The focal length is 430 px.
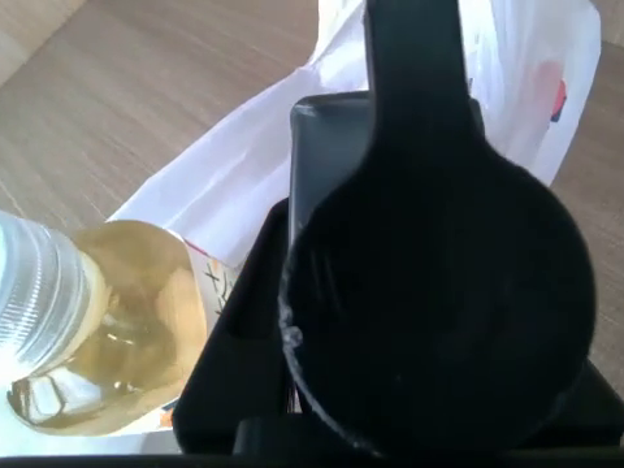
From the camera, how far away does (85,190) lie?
35.0 centimetres

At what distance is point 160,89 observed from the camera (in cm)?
37.6

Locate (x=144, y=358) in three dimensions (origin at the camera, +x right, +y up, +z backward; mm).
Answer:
(-50, -37, -129)

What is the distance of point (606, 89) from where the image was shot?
0.248 metres

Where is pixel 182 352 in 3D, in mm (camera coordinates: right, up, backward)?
(-40, -37, -133)

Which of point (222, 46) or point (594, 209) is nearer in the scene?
point (594, 209)

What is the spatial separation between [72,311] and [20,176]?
0.339 metres

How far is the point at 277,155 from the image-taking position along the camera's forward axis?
0.273m

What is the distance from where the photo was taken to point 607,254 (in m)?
0.216

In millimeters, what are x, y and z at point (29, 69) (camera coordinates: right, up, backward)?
(-294, 172, -448)

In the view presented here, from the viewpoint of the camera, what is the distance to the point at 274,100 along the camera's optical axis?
261 mm

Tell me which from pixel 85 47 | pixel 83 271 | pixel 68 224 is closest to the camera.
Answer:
pixel 83 271

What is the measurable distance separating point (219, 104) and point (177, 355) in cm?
26.1

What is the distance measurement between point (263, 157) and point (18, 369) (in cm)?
18.9

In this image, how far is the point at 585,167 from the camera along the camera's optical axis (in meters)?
0.238

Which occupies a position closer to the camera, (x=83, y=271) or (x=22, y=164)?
(x=83, y=271)

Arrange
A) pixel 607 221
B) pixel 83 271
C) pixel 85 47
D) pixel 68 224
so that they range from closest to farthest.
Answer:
pixel 83 271 → pixel 607 221 → pixel 68 224 → pixel 85 47

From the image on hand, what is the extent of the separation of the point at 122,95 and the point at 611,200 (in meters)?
0.389

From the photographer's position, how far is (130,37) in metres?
0.418

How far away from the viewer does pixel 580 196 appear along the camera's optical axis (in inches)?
9.16

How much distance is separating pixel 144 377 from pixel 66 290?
0.117ft

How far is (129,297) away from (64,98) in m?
0.368

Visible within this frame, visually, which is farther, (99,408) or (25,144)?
(25,144)
